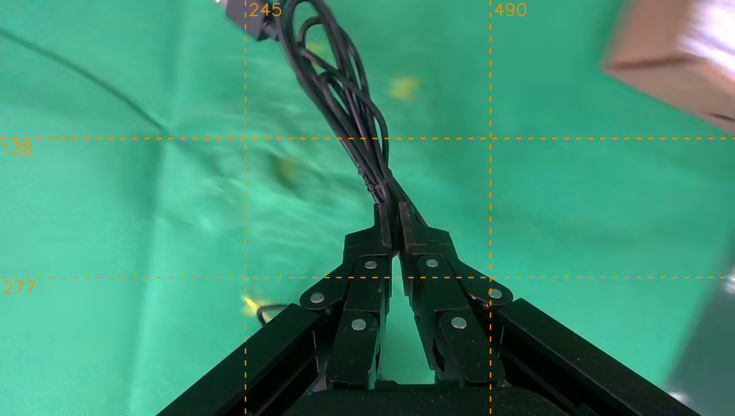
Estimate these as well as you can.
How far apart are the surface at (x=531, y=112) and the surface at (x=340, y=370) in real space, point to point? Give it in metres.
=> Just about 0.223 meters.
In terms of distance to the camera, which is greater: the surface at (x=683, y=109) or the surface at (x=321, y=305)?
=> the surface at (x=683, y=109)
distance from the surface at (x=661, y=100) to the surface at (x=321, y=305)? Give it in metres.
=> Straight line: 0.295 meters.
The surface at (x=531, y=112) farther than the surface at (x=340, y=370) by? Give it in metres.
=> 0.168 meters farther.
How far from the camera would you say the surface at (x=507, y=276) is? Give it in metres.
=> Roughly 0.278 meters.
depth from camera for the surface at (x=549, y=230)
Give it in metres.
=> I'd estimate 0.275 meters.
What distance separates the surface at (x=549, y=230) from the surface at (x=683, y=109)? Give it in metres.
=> Estimated: 0.132 meters.
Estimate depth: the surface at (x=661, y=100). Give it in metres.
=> Around 0.265 meters.
